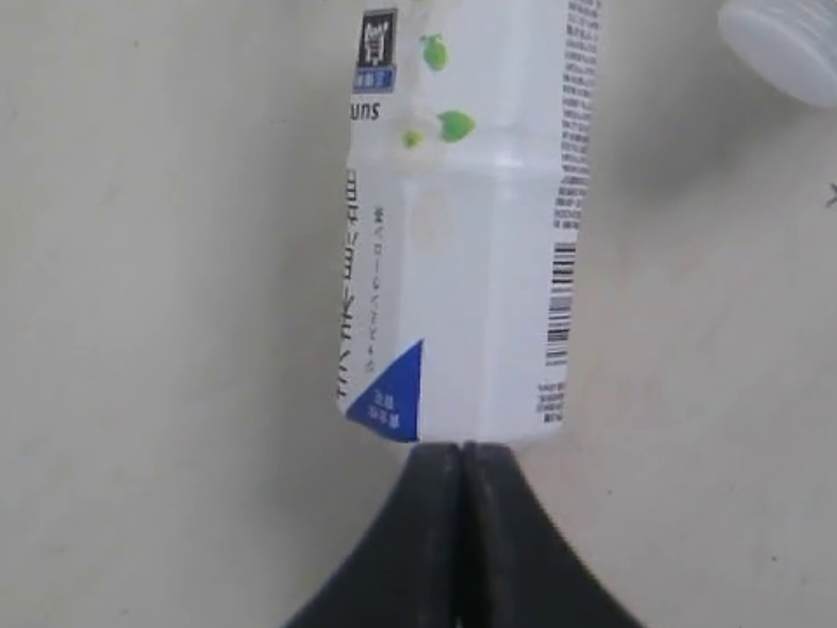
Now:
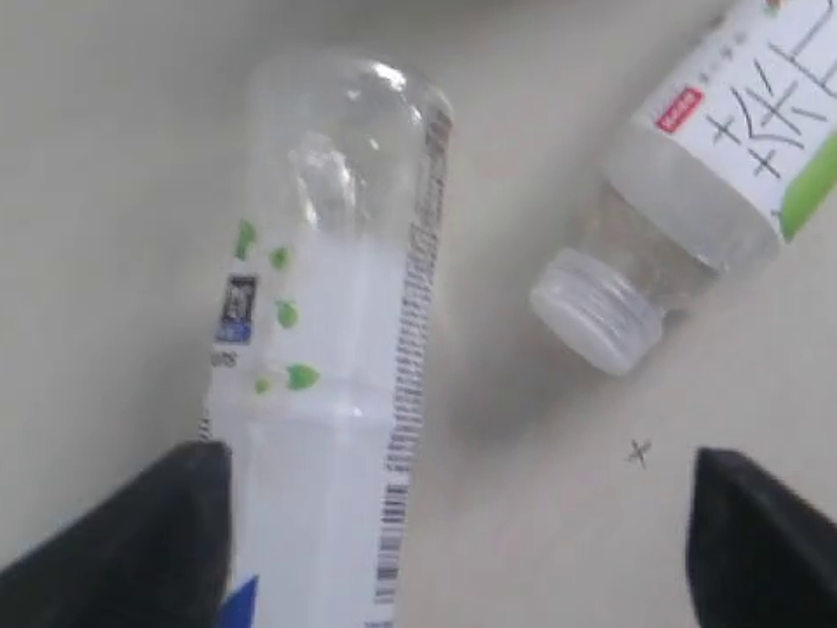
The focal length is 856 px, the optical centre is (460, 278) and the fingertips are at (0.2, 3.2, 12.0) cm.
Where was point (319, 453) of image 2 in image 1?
[479, 210]
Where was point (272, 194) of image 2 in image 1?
out of view
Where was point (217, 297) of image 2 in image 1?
[351, 43]
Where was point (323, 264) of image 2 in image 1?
out of view
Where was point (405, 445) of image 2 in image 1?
[573, 199]
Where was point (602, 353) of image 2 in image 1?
[814, 78]
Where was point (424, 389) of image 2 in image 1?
[591, 136]
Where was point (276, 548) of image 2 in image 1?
[439, 311]
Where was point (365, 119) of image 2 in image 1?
out of view
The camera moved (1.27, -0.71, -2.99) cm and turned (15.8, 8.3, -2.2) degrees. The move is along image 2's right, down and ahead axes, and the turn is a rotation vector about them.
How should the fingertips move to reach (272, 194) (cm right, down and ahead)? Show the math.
Match in image 1: out of view, so can't triangulate
Depth ≈ 24.5 cm
Right of the camera = (x - centre x) × depth / focal length = (272 - 460) × 24.5 / 856 = -5.4 cm
Down from the camera = (y - centre y) × depth / focal length = (194 - 278) × 24.5 / 856 = -2.4 cm
From the fingertips = (right, down, depth) - fingertips = (-5.4, -2.4, 24.5) - (0.2, 3.2, 12.0) = (-5.6, -5.6, 12.5) cm
Between the fingers? no
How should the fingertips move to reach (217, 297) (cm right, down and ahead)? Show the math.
Match in image 1: (351, 43)
Lens distortion: small
Without the rotation = (351, 43) rotated by (-15.8, -8.3, 2.2) degrees = (232, 276)
Disparity in y = 276 - 297 = -21 px
Pixels from centre = 276 - 278 = -2 px
Depth = (focal length × move down - pixels from centre × move ahead) / disparity = (856 × (-0.71) - (-2) × (-2.99)) / (-21) = (-607.76 - 5.98) / (-21) = -613.74 / (-21) = 29.2 cm
Right of the camera = (x - centre x) × depth / focal length = (217 - 460) × 29.2 / 856 = -8.3 cm
Down from the camera = (y - centre y) × depth / focal length = (297 - 278) × 29.2 / 856 = 0.6 cm
From the fingertips = (right, down, depth) - fingertips = (-8.3, 0.6, 29.2) - (0.2, 3.2, 12.0) = (-8.5, -2.6, 17.2) cm
Between the fingers? no
